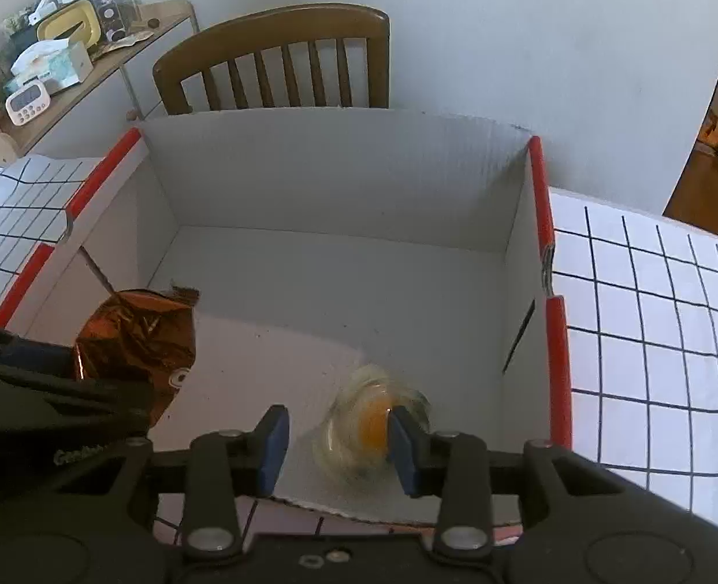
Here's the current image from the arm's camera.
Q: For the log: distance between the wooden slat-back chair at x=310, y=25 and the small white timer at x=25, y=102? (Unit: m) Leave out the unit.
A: 0.535
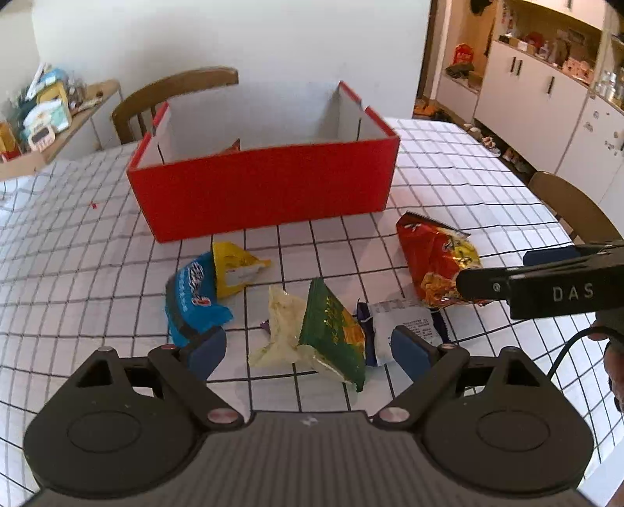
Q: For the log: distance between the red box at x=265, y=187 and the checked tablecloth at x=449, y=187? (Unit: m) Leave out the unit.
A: 0.283
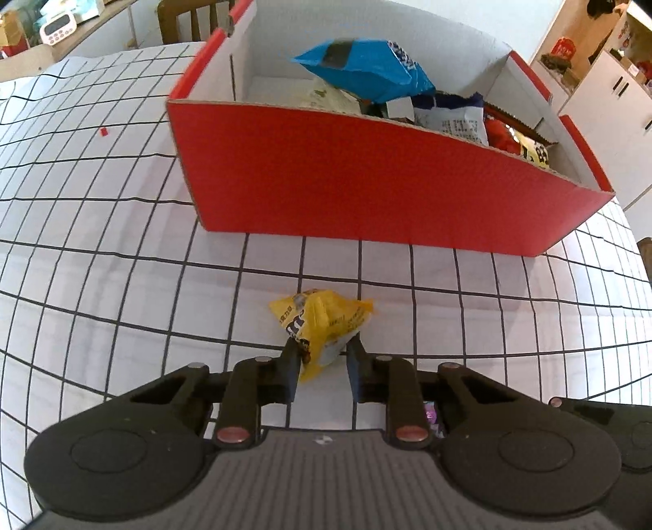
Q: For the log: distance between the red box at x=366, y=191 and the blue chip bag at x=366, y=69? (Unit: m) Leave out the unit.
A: 0.067
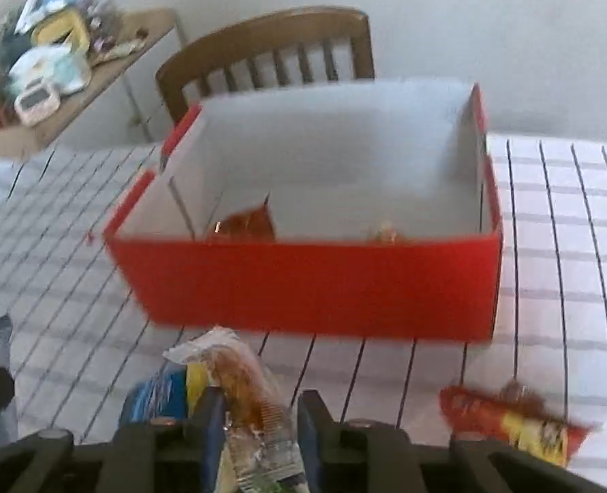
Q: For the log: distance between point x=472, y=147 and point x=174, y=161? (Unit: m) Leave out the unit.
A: 0.280
